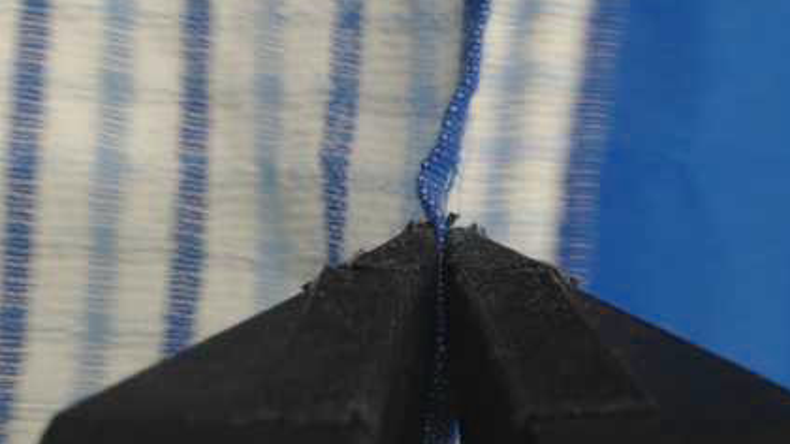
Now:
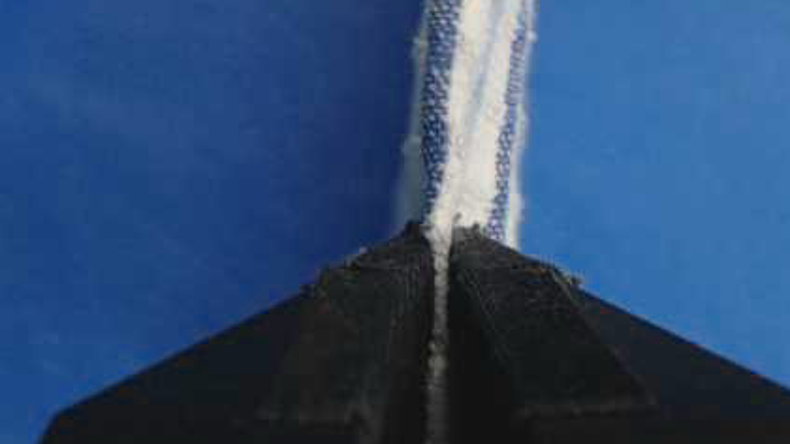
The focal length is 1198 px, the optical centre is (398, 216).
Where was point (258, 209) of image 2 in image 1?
out of view
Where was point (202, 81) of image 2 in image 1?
out of view
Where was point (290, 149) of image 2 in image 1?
out of view
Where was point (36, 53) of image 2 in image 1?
out of view
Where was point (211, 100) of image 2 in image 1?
out of view
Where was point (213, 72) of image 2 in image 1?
out of view
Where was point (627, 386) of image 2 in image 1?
on the gripper
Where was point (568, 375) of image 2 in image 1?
on the gripper
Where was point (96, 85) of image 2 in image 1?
out of view
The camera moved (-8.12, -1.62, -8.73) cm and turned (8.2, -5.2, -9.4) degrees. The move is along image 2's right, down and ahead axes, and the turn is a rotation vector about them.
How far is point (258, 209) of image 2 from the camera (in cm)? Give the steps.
Match in image 1: out of view, so can't triangulate
Estimated depth ≈ 28.7 cm
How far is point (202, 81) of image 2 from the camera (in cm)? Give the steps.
Match in image 1: out of view, so can't triangulate
Estimated depth ≈ 29.3 cm
